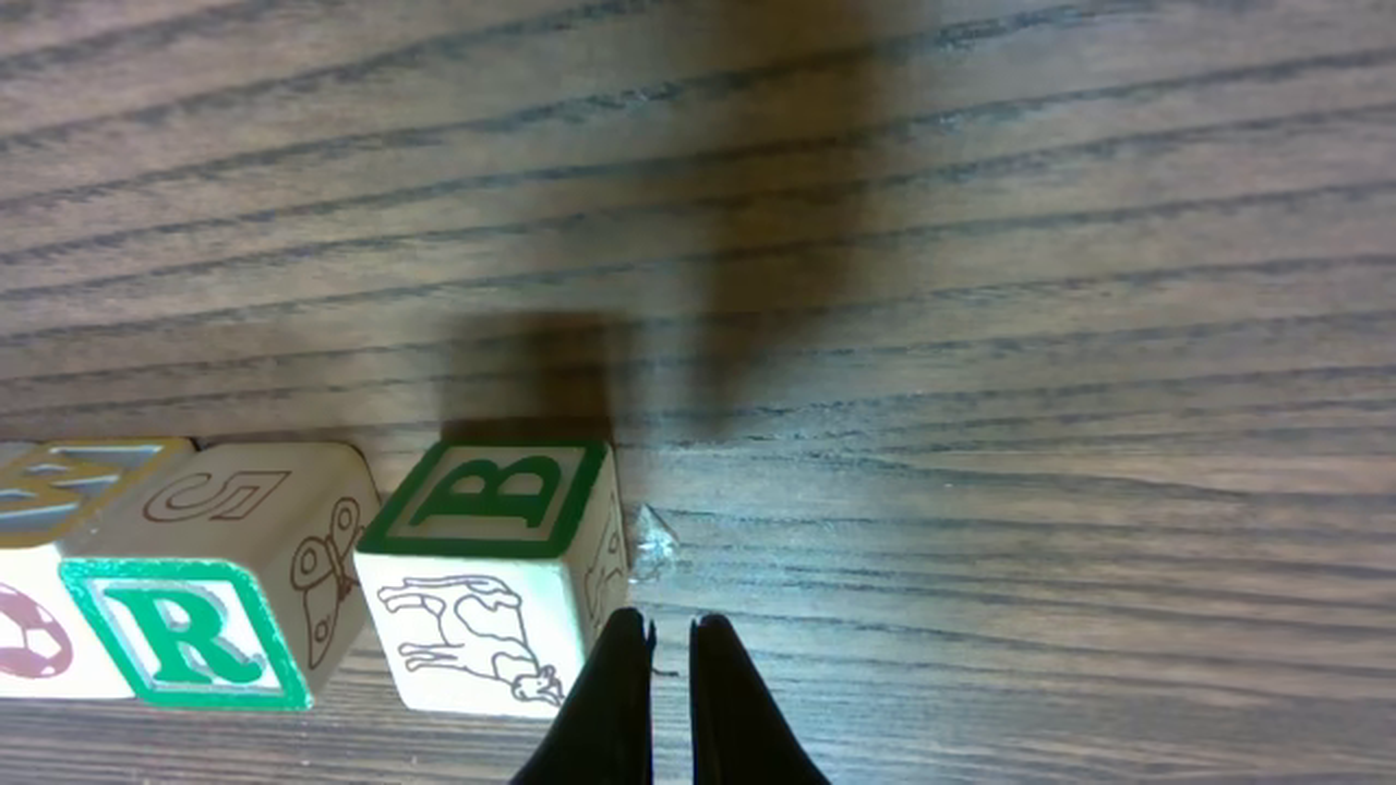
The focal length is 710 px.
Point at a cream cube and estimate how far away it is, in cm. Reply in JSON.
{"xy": [491, 548], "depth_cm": 9.4}
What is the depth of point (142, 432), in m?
0.124
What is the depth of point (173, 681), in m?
0.107
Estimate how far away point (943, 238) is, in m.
0.096
